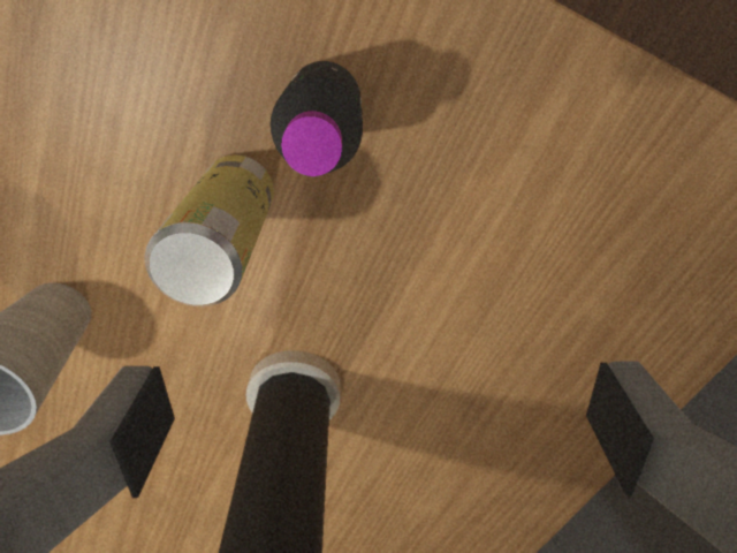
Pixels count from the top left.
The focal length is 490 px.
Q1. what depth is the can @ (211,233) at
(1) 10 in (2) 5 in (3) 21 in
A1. 1

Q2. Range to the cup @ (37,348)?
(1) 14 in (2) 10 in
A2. 1

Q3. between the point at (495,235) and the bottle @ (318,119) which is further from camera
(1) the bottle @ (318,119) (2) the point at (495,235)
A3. 2

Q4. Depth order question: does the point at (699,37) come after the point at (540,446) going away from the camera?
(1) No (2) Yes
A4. 2

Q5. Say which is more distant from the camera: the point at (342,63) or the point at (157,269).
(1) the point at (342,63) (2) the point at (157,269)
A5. 1

